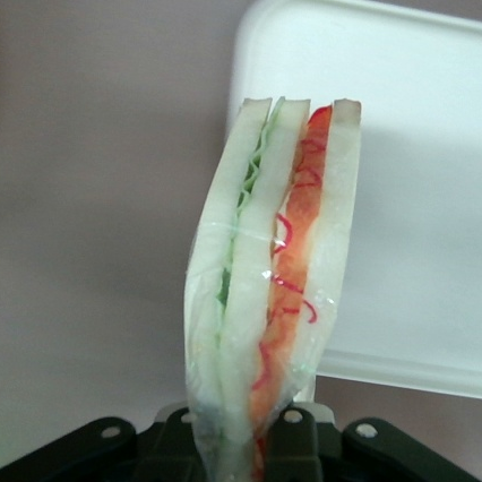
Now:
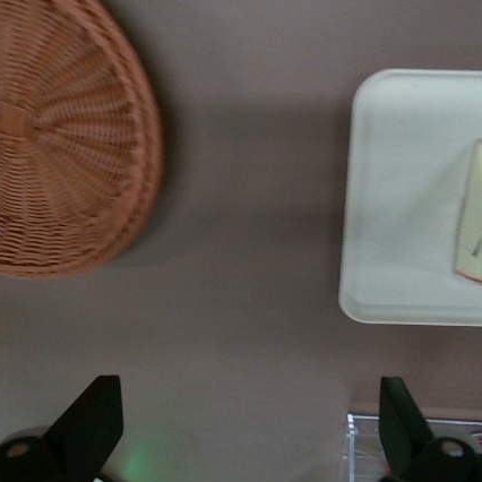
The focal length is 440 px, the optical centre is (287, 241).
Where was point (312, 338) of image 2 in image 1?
[171, 374]
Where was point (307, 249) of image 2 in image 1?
[165, 250]
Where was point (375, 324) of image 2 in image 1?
hidden
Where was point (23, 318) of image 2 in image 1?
out of view
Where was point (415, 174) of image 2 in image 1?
hidden
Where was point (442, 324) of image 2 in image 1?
[346, 376]
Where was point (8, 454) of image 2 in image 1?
on the gripper
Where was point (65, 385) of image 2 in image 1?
out of view
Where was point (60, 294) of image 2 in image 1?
out of view
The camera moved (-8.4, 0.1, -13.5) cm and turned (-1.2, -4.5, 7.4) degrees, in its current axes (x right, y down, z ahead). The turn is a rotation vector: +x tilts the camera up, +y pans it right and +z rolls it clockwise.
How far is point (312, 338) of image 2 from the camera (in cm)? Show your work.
In image 1: (171, 374)
Lens distortion: small
Without the rotation = (171, 374) rotated by (1.2, 4.5, -7.4) degrees = (225, 373)
Disparity in x = 225 - 312 = -87 px
Pixels from centre = 225 - 287 = -62 px
Depth = (focal length * move right - pixels from centre * move ahead) / disparity = (440 * (-8.4) - (-62) * (-13.5)) / (-87) = (-3696 - 837) / (-87) = -4533 / (-87) = 52.1 cm
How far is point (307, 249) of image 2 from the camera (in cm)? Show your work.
In image 1: (165, 250)
Lens distortion: small
Without the rotation = (165, 250) rotated by (1.2, 4.5, -7.4) degrees = (203, 254)
Disparity in x = 203 - 307 = -104 px
Pixels from centre = 203 - 287 = -84 px
Depth = (focal length * move right - pixels from centre * move ahead) / disparity = (440 * (-8.4) - (-84) * (-13.5)) / (-104) = (-3696 - 1134) / (-104) = -4830 / (-104) = 46.4 cm
